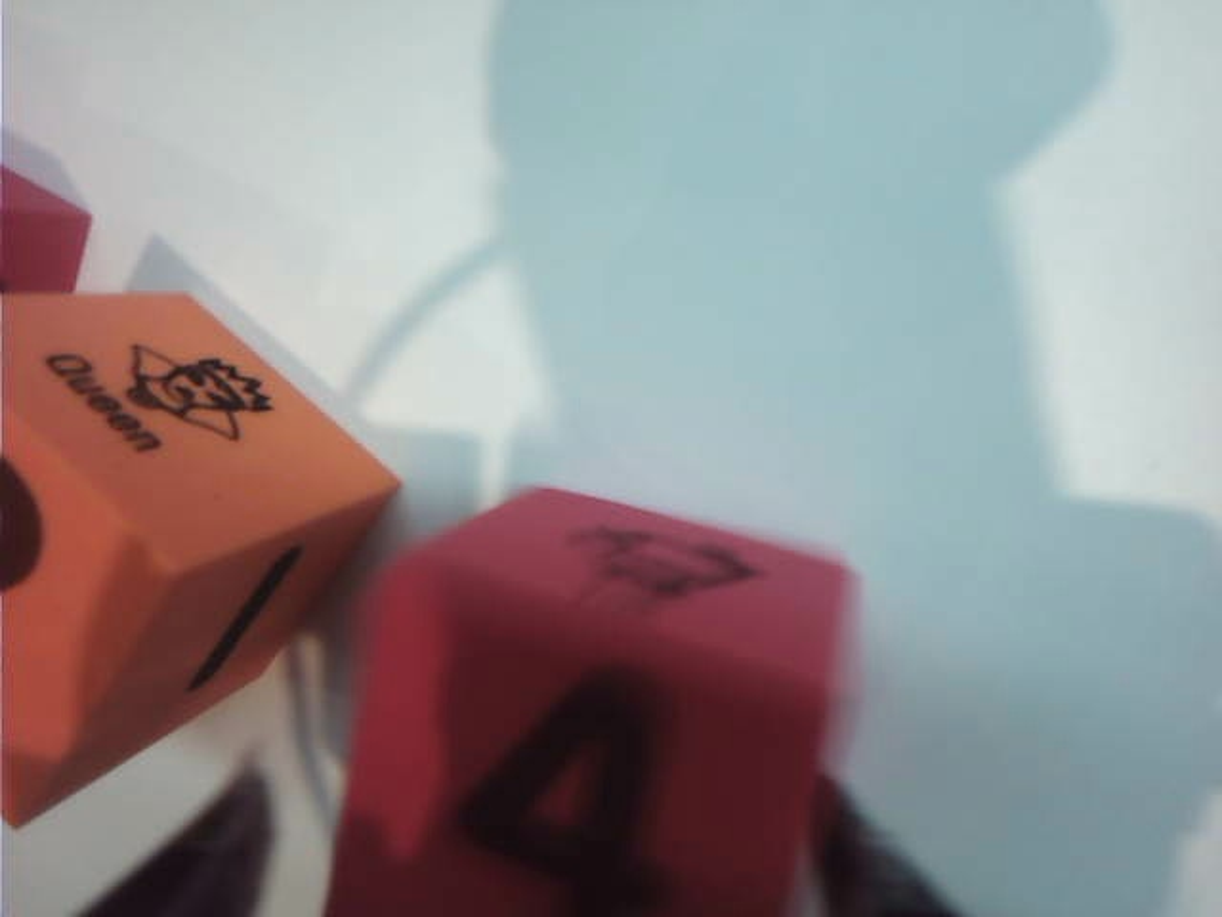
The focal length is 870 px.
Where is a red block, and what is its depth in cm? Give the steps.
Location: (600, 698)
Edge pixels: (363, 692), (817, 754)
Size in the image = sqrt((817 - 363)**2 + (754 - 692)**2) = 458 px
Physical size ~ 4.7 cm
Depth = focal length * physical size / size in the image = 870 * 4.7 / 458 = 8.9 cm
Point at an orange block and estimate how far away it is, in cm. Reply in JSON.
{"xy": [184, 501], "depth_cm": 10.8}
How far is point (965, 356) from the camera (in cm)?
11.9
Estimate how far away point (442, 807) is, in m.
0.088
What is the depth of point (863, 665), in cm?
13.1
